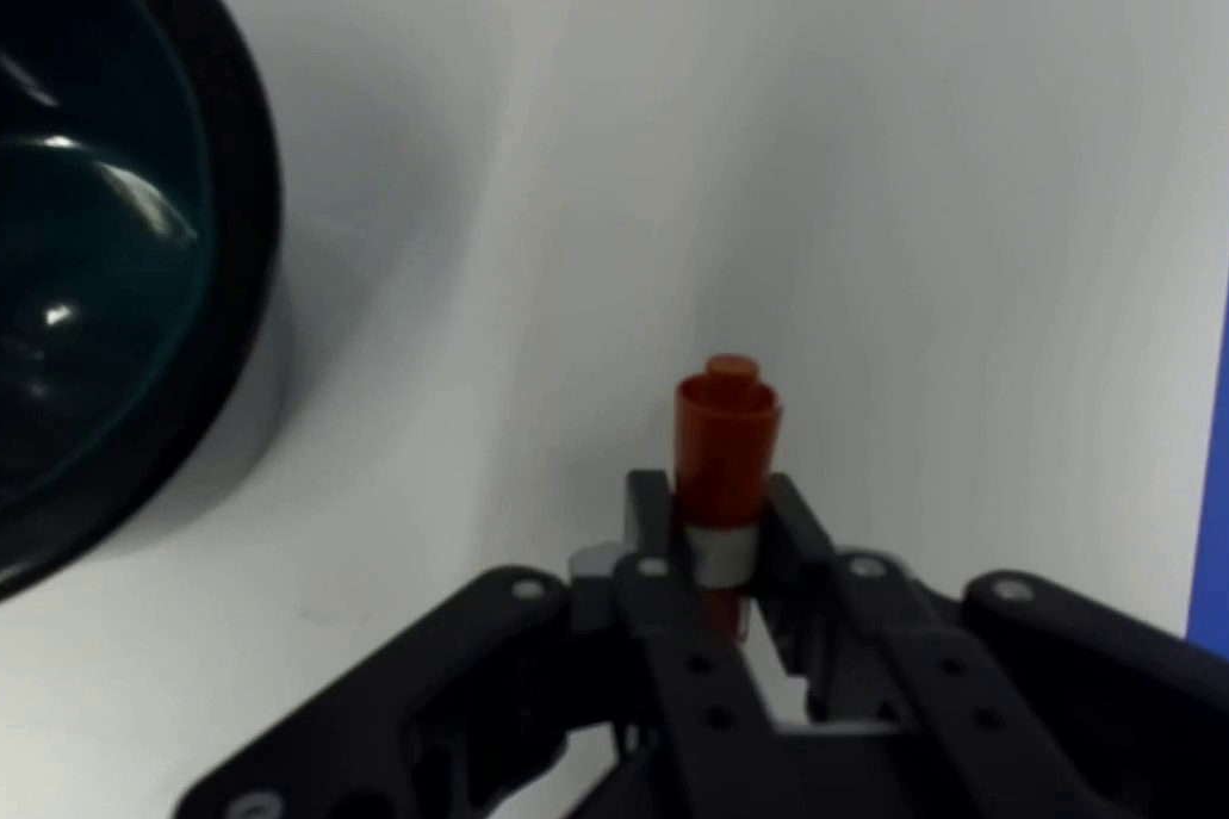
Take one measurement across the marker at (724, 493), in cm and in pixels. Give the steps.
Real size: about 1.5 cm
Edge pixels: (676, 493), (764, 493)
Size in the image = 764 - 676 = 88 px
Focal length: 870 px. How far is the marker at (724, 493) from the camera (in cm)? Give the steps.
Distance = focal length * real size / size in the image = 870 * 1.5 / 88 = 14.8 cm
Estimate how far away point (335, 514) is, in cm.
20.2
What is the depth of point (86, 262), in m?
0.184
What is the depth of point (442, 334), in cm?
21.1
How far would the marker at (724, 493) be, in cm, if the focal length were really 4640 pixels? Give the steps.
Distance = focal length * real size / size in the image = 4640 * 1.5 / 88 = 79.1 cm
